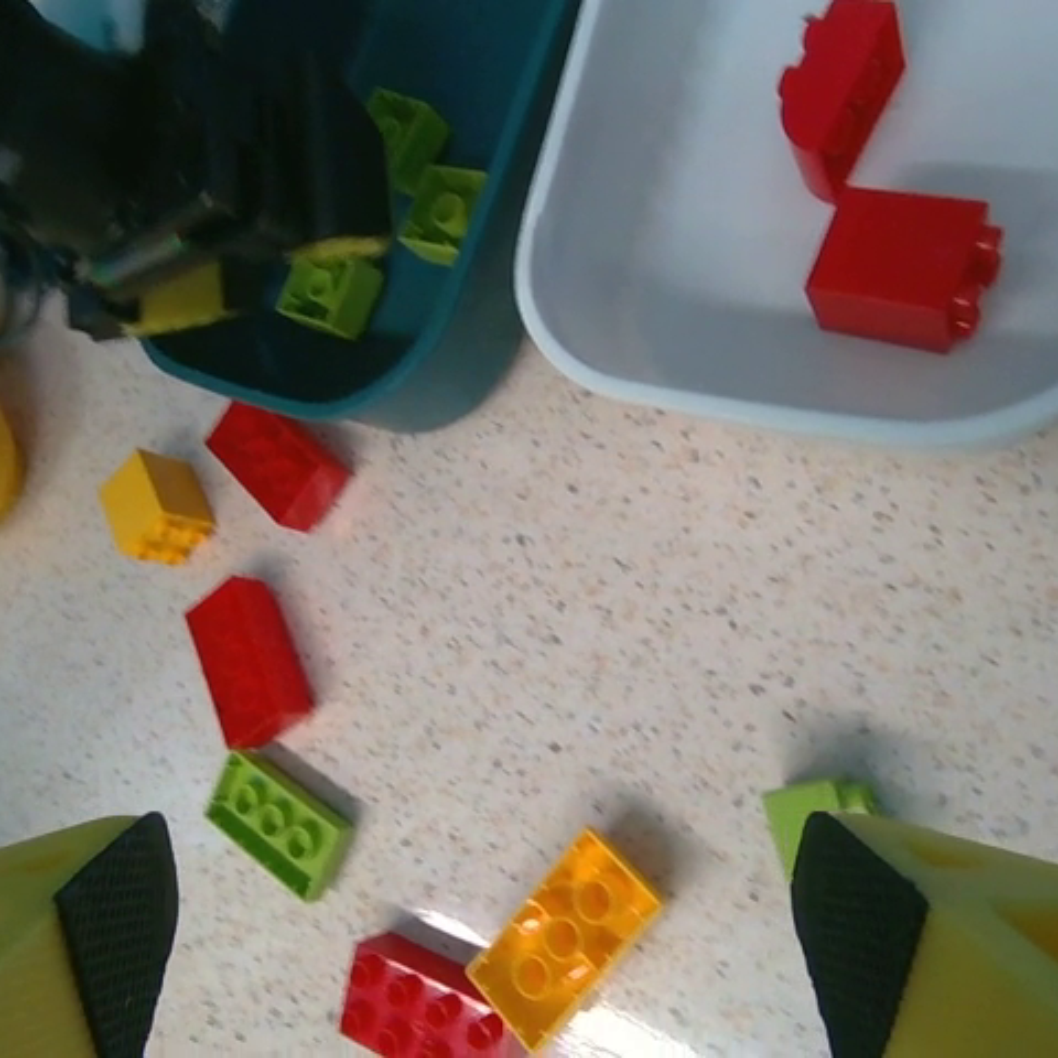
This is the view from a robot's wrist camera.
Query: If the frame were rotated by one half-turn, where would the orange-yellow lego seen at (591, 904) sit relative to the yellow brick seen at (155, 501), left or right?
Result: left
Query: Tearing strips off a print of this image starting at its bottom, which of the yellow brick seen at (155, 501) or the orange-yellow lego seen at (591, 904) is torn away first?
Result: the orange-yellow lego
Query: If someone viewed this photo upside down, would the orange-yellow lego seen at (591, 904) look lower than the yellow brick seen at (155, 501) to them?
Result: no
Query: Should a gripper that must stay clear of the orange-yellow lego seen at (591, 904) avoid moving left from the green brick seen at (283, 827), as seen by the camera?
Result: no
